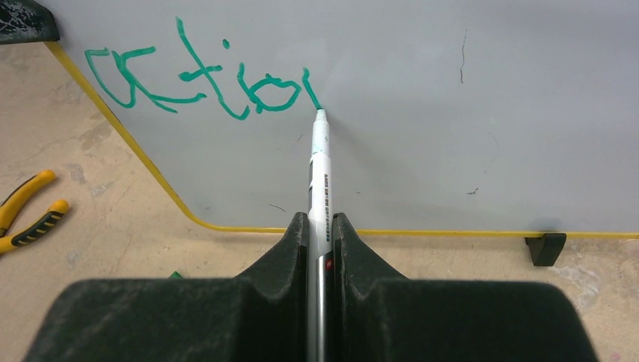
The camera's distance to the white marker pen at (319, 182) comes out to 14.0 cm.
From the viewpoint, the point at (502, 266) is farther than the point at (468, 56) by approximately 10.5 cm.
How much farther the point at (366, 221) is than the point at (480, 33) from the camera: 10.9 cm.
